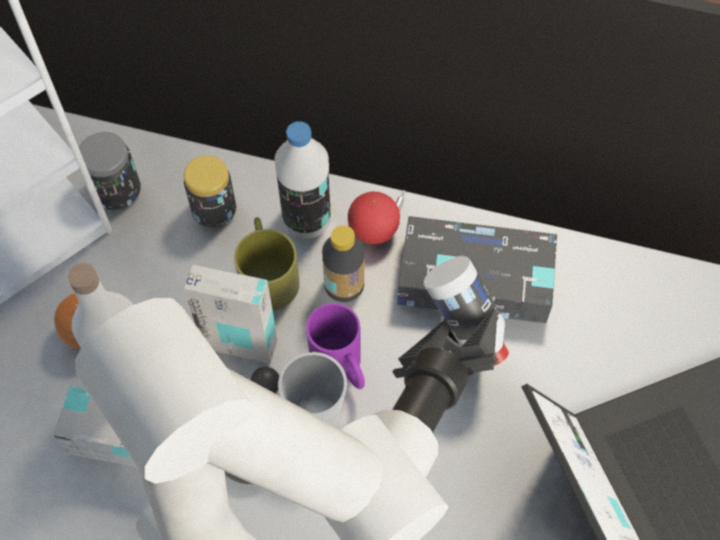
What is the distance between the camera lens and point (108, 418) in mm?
792

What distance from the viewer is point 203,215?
1499mm

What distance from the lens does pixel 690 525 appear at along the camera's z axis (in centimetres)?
131.8

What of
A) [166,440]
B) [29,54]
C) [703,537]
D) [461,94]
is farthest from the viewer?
[29,54]

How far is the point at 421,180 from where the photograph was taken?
206.2cm

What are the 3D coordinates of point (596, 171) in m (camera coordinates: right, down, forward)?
(0.411, -0.171, 1.885)

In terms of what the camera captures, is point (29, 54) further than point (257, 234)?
Yes

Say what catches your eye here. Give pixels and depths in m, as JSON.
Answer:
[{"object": "jar", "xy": [210, 191], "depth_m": 1.450}]

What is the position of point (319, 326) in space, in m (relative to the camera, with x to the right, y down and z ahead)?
(-0.052, 0.073, 1.405)

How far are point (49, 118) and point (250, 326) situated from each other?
0.526 meters

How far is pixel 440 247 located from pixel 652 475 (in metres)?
0.398

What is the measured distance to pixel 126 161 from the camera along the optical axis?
1.482 m

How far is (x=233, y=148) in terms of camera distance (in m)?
2.150

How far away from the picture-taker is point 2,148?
137.9 centimetres

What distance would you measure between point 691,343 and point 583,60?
1.557 ft

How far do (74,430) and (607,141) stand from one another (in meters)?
0.991

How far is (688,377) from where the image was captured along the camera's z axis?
4.626ft

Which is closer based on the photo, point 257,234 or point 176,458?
point 176,458
